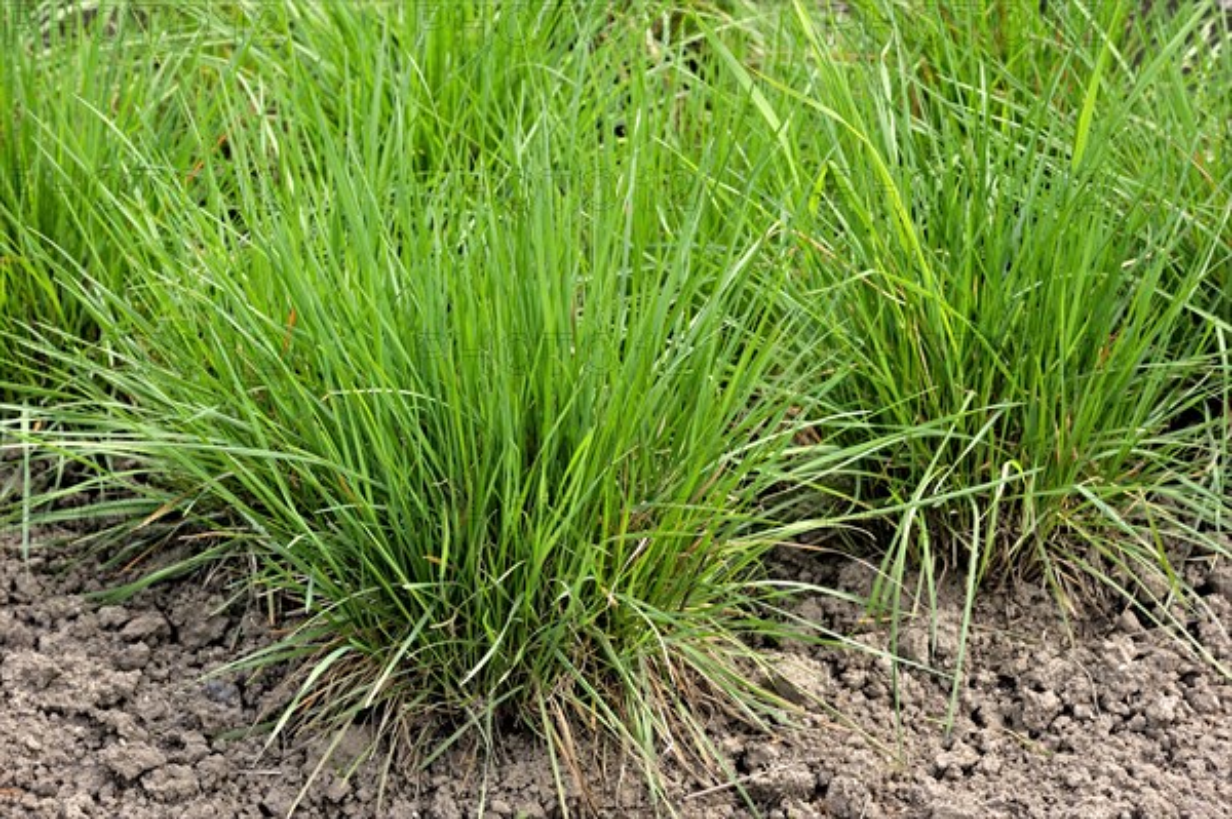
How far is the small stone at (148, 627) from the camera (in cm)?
280.9
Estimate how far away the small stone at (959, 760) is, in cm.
264.1
